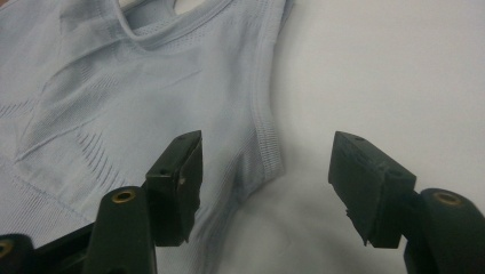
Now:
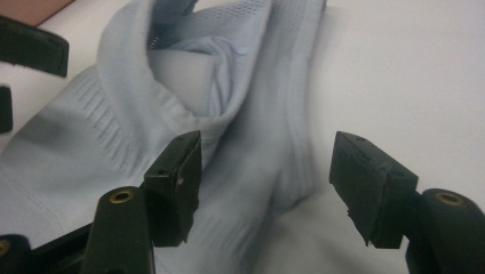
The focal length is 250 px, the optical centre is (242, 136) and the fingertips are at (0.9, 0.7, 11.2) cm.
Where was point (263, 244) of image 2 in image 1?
[230, 228]
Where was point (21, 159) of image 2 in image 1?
out of view
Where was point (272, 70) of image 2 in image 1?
[237, 57]
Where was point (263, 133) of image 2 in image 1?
[225, 118]
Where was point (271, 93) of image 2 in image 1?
[235, 80]
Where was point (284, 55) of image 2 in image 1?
[248, 42]
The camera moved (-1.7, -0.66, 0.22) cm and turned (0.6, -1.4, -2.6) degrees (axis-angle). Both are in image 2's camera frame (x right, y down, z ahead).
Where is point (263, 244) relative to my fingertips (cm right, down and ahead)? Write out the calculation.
In image 1: (230, 228)
Lens distortion: small
Without the rotation = (230, 228) rotated by (-0.6, 1.4, 2.6) degrees = (232, 230)
Shift in x = 232 − 263 = -31 px
Pixels from centre = 232 − 242 = -10 px
Depth = (focal length × move right − pixels from centre × move ahead) / shift = (250 × (-1.7) − (-10) × 0.22) / (-31) = (-425 − (-2.2)) / (-31) = -422.8 / (-31) = 13.6 cm
Right of the camera = (x − centre x) × depth / focal length = (263 − 242) × 13.6 / 250 = 1.1 cm
Down from the camera = (y − centre y) × depth / focal length = (244 − 136) × 13.6 / 250 = 5.9 cm
From the fingertips = (right, down, depth) − fingertips = (1.1, 5.9, 13.6) − (0.9, 0.7, 11.2) = (0.2, 5.2, 2.4) cm
Would the fingertips close on that exact spot? no
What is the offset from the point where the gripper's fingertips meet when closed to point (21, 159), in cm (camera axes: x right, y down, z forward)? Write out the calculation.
In image 1: out of view, so can't triangulate
Depth by eye ≈ 18.7 cm
Right of the camera ≈ -16.7 cm
Down from the camera ≈ 1.7 cm
From the fingertips = (right, down, depth) − fingertips = (-16.7, 1.7, 18.7) − (0.9, 0.7, 11.2) = (-17.6, 1.0, 7.5) cm
Would the fingertips close on that exact spot? no
